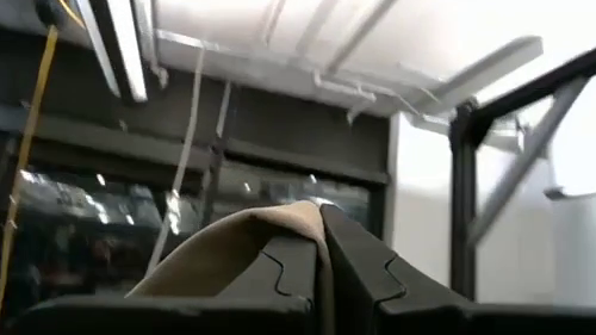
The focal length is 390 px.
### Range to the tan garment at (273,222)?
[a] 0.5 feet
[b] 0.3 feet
b

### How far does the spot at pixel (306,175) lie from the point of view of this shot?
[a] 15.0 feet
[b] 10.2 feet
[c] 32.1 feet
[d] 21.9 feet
b

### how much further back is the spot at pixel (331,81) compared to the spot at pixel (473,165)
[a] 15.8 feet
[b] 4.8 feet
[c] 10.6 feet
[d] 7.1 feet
d

